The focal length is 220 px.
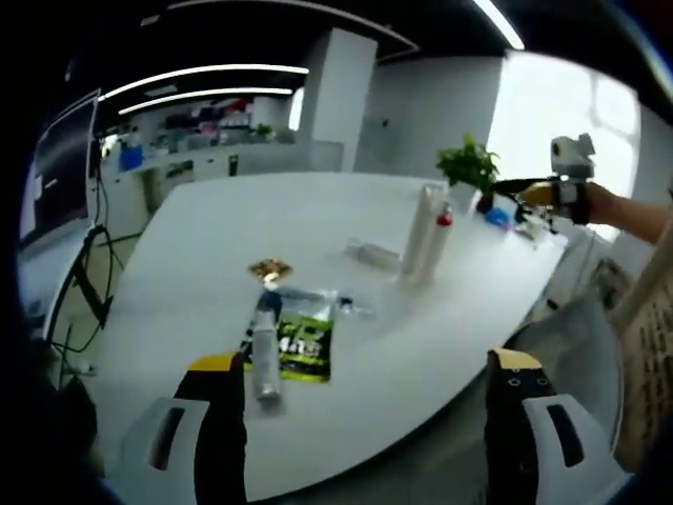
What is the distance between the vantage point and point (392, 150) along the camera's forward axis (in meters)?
3.025

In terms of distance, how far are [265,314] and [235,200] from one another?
55.9cm

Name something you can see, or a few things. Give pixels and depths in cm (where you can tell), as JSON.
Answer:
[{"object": "green sachet", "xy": [304, 347], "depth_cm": 25.3}, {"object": "small clear sachet", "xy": [353, 307]}, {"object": "red collar", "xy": [445, 220], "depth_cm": 36.2}, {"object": "potted plant", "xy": [466, 166], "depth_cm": 93.3}, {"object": "slim clear tube", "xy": [262, 356]}, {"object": "white table", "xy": [210, 225], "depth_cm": 48.4}]

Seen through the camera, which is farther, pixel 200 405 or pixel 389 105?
pixel 389 105

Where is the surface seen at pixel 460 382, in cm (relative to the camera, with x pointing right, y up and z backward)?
(13.2, -16.0, -23.6)

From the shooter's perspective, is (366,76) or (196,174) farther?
(366,76)

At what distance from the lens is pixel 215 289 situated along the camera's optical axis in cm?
30.7

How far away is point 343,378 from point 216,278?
271 mm

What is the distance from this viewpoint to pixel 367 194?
0.904m

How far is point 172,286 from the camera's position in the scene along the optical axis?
0.285 m

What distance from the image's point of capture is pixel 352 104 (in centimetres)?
239.2

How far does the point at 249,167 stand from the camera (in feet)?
3.710

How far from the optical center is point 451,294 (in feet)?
1.310

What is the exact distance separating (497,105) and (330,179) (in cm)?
220.3

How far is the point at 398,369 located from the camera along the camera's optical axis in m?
0.249

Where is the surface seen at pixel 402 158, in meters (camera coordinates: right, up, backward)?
(0.628, 1.441, -2.932)

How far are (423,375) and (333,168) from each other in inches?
80.73

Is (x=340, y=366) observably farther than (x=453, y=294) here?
No
